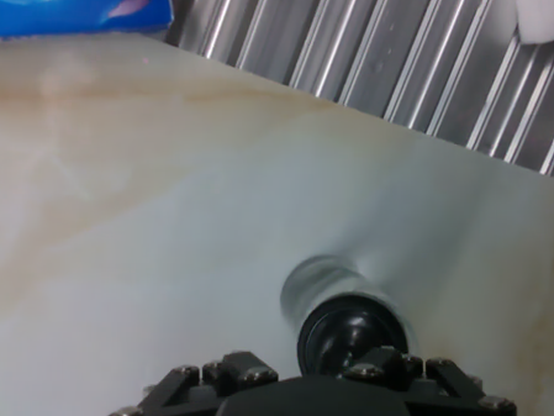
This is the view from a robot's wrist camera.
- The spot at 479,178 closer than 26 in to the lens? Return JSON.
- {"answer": true}
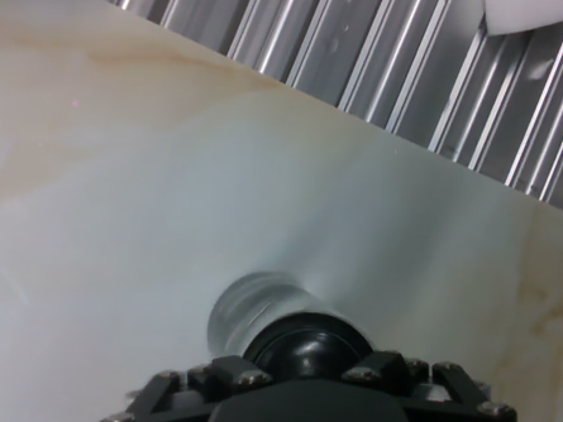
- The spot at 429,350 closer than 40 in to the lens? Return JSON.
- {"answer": true}
